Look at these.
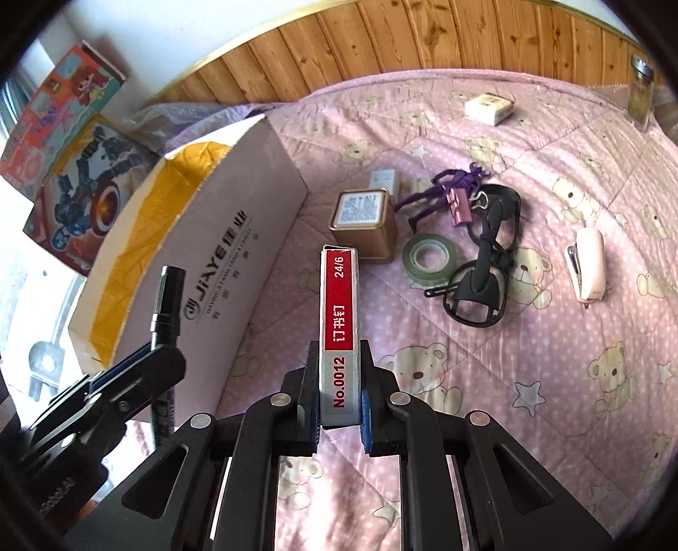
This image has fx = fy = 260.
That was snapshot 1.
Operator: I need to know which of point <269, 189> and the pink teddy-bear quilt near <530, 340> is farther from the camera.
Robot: Point <269, 189>.
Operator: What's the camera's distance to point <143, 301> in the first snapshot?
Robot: Approx. 0.146 m.
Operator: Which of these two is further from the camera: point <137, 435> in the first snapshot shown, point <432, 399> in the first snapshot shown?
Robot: Point <137, 435> in the first snapshot shown.
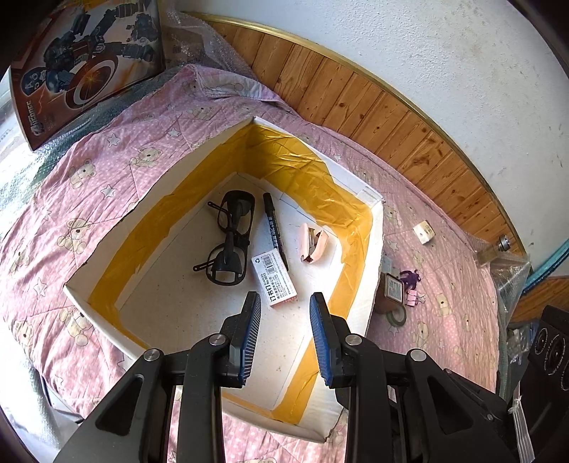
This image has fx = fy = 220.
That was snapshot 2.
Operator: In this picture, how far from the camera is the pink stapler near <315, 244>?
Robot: Approx. 0.331 m.
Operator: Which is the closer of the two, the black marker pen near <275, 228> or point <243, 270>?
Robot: Point <243, 270>.
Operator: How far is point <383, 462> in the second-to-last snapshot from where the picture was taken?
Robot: Approx. 0.153 m.
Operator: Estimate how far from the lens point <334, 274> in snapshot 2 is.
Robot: Approx. 0.319 m.
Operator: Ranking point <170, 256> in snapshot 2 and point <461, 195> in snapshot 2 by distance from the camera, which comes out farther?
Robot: Point <461, 195> in snapshot 2.
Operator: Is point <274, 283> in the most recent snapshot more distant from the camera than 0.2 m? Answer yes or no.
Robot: Yes.
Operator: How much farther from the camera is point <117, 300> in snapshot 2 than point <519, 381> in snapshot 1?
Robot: 0.036 m.
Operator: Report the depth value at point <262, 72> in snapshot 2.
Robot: Approx. 0.528 m.
